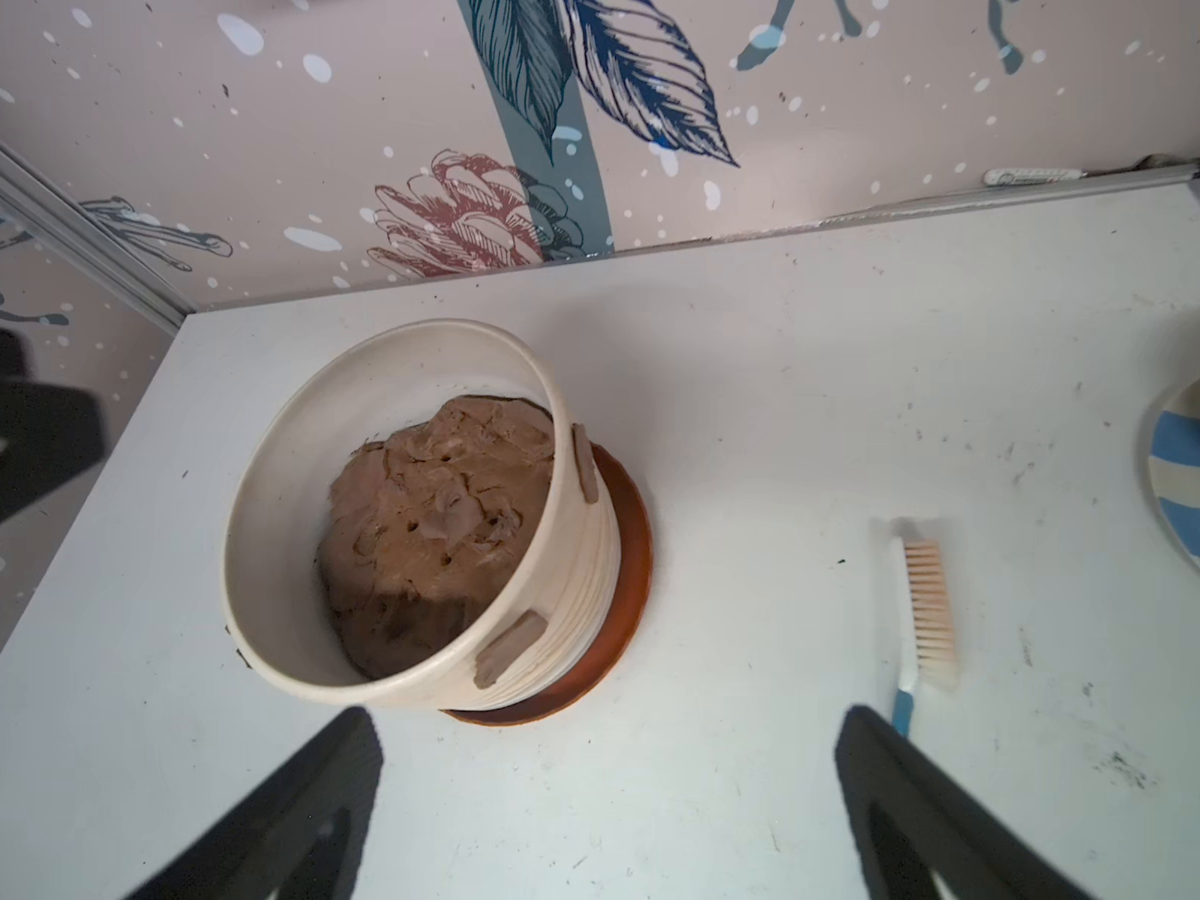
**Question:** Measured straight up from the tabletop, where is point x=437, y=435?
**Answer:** It's 0.113 m up.

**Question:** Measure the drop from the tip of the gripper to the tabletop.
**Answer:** The tips are 0.281 m up.

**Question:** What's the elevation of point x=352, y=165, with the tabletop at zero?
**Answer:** Its height is 0.112 m.

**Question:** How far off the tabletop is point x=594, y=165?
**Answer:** It's 0.064 m up.

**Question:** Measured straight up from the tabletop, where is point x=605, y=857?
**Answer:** Its height is 0.000 m.

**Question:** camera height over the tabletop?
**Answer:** The camera is at 0.386 m.

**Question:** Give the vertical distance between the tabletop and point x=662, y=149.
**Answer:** It's 0.068 m up.

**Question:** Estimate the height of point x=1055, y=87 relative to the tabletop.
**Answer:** It's 0.059 m up.

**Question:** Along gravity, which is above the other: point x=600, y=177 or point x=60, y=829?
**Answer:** It's point x=600, y=177.

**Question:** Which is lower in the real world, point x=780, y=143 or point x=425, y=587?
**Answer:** It's point x=780, y=143.

